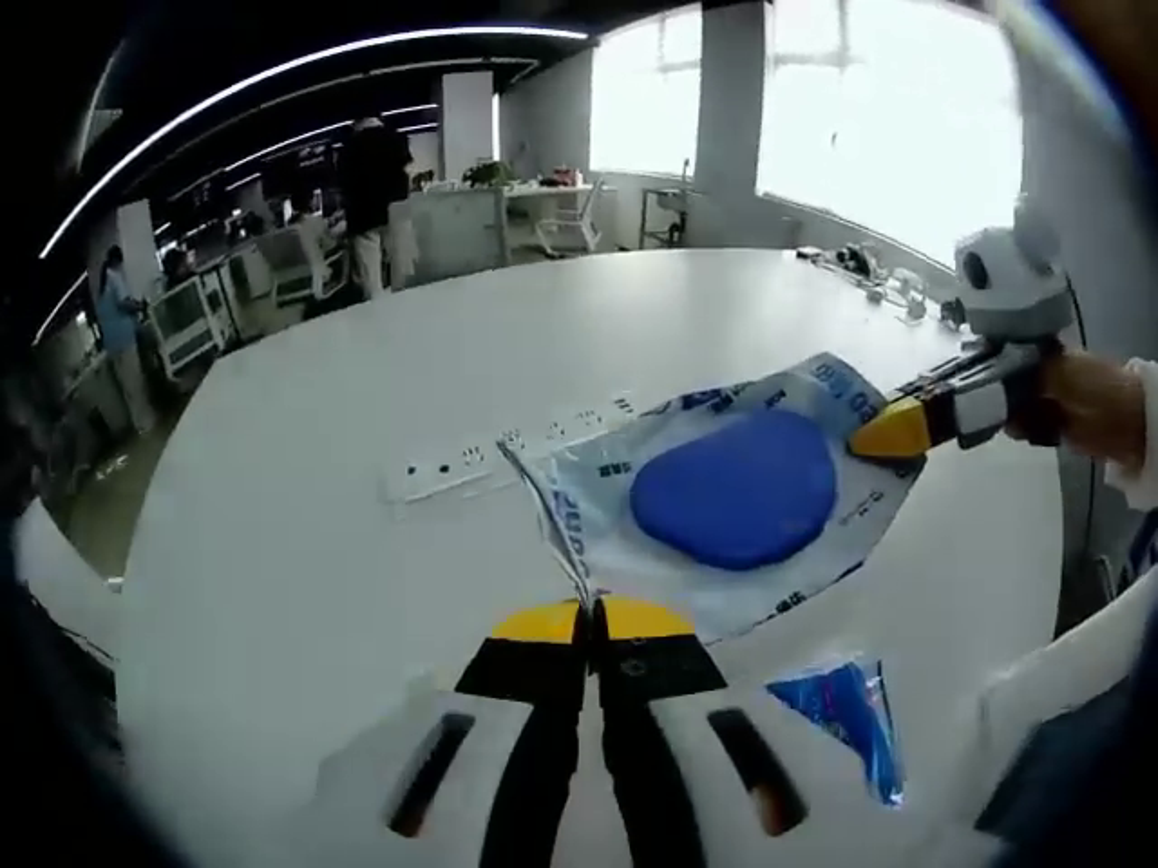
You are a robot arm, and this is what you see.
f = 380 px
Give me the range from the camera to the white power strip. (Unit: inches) Approximately 13.3 in.
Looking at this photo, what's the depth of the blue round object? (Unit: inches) That's 6.4 in.
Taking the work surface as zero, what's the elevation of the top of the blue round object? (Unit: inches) Its top is 5.1 in up.
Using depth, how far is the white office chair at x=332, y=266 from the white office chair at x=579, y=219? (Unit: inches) Best guess: 69.4 in.
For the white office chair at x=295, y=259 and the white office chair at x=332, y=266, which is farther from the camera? The white office chair at x=332, y=266.
